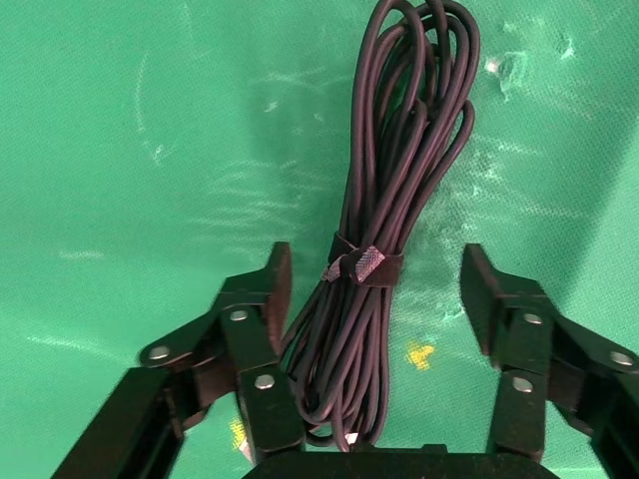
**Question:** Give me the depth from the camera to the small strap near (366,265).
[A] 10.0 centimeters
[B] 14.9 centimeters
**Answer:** B

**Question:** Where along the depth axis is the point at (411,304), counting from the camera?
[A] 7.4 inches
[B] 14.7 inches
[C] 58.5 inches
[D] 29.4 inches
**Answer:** A

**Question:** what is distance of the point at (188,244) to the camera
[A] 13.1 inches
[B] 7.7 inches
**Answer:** B

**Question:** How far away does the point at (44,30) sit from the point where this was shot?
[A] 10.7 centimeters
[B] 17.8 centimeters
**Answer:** B

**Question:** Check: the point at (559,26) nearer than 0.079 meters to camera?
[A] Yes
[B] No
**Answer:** B

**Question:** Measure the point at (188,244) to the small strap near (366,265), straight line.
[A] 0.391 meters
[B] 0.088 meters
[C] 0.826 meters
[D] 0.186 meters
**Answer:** B

